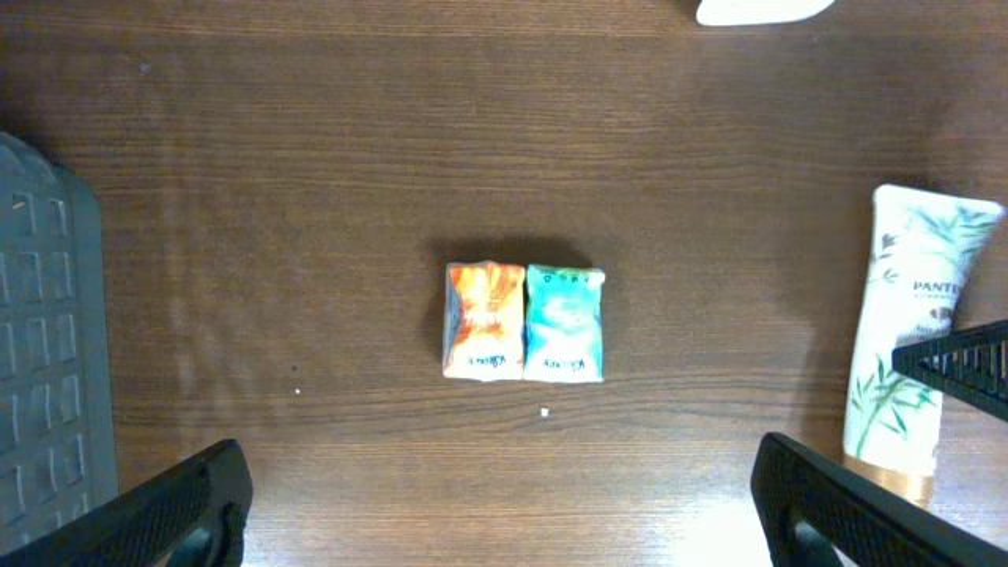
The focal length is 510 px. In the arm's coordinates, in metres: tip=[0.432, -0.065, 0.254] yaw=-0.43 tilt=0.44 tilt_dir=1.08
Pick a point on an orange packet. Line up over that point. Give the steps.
Orange packet: at (484, 306)
Going straight down, the gripper lands at: (493, 330)
Offset right in the picture ≈ -0.006 m
Offset up in the picture ≈ 0.015 m
Picture right, in the arm's axes = (cos(yaw), sin(yaw)) = (cos(-0.43), sin(-0.43)) = (0.909, -0.417)
Picture up, in the arm's axes = (-sin(yaw), cos(yaw)) = (0.417, 0.909)
Move = offset right × picture right + offset up × picture up = -0.006 × (0.909, -0.417) + 0.015 × (0.417, 0.909) = (0.001, 0.016) m
Goal = tip + move = (0.432, -0.065) + (0.001, 0.016) = (0.433, -0.049) m
Length of the move = √(0.001² + 0.016²) = 0.016 m
Lined up before the move (within 0.02 m)? 0.016 < 0.02, so yes
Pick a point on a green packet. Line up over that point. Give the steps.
Green packet: at (564, 289)
Going straight down, the gripper lands at: (493, 330)
Offset right in the picture ≈ 0.045 m
Offset up in the picture ≈ 0.027 m
Picture right, in the arm's axes = (cos(yaw), sin(yaw)) = (cos(-0.43), sin(-0.43)) = (0.909, -0.417)
Picture up, in the arm's axes = (-sin(yaw), cos(yaw)) = (0.417, 0.909)
Move = offset right × picture right + offset up × picture up = 0.045 × (0.909, -0.417) + 0.027 × (0.417, 0.909) = (0.052, 0.006) m
Goal = tip + move = (0.432, -0.065) + (0.052, 0.006) = (0.484, -0.059) m
Length of the move = √(0.052² + 0.006²) = 0.052 m
Lined up before the move (within 0.02 m)? 0.052 ≥ 0.02, so no
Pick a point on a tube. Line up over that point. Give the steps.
Tube: at (933, 230)
Going straight down, the gripper lands at: (493, 330)
Offset right in the picture ≈ 0.306 m
Offset up in the picture ≈ 0.069 m
Picture right, in the arm's axes = (cos(yaw), sin(yaw)) = (cos(-0.43), sin(-0.43)) = (0.909, -0.417)
Picture up, in the arm's axes = (-sin(yaw), cos(yaw)) = (0.417, 0.909)
Move = offset right × picture right + offset up × picture up = 0.306 × (0.909, -0.417) + 0.069 × (0.417, 0.909) = (0.307, -0.065) m
Goal = tip + move = (0.432, -0.065) + (0.307, -0.065) = (0.739, -0.130) m
Length of the move = √(0.307² + (-0.065)²) = 0.314 m
Lined up before the move (within 0.02 m)? 0.314 ≥ 0.02, so no
